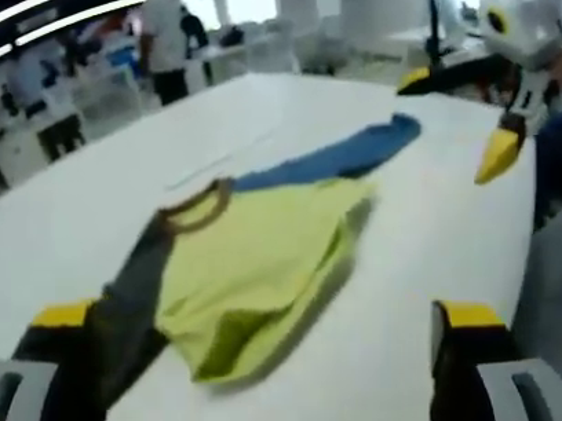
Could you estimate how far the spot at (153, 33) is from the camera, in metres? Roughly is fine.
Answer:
In this image, the depth of the spot at (153, 33) is roughly 1.62 m.
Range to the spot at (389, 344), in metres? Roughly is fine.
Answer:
The distance from the camera to the spot at (389, 344) is 0.25 m.
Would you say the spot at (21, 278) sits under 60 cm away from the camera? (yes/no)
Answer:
yes
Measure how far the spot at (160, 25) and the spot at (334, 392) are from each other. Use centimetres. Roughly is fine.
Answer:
In the real scene, the spot at (160, 25) and the spot at (334, 392) are separated by 217 cm, point to point.
